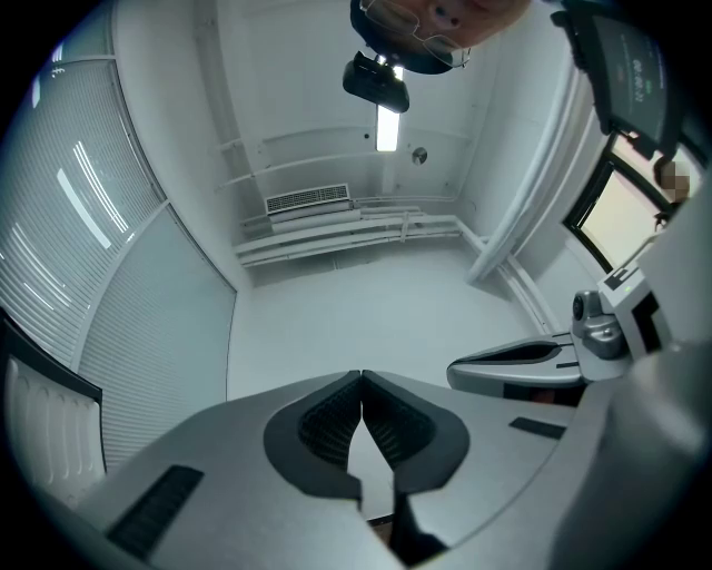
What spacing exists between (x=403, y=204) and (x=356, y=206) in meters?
0.617

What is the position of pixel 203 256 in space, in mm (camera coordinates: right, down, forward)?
(-1302, -257, 1108)

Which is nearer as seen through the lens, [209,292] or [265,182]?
[209,292]

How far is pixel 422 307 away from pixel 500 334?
3.012ft

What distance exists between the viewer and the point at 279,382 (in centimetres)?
129.0

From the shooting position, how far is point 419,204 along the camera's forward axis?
2032 mm

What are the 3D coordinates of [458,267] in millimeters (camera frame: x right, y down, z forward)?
(1287, -246, 1939)

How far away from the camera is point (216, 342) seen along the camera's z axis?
1.063m

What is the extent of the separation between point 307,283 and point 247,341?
0.903m

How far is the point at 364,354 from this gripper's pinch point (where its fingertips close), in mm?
1434

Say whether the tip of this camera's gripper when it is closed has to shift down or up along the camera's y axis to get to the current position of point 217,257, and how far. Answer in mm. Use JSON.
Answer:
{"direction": "up", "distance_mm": 332}

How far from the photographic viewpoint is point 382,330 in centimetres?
155.4

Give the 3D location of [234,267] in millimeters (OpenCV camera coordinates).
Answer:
(-1349, -211, 1588)

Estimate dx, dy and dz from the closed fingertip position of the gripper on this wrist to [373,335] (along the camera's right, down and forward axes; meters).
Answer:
(0.137, 0.401, 1.414)

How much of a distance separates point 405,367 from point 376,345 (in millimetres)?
323

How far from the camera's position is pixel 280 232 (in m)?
1.748

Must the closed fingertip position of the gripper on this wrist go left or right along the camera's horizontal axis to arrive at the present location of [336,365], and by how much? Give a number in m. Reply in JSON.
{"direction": "left", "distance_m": 0.193}

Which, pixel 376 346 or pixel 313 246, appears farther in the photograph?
pixel 313 246

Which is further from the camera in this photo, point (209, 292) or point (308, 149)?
point (308, 149)

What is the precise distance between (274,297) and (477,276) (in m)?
2.352

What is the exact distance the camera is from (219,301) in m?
1.246

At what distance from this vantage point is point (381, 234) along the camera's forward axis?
1928mm

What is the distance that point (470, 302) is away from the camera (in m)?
1.665

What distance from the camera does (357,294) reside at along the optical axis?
178.3 cm

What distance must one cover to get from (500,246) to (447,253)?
83.3 cm
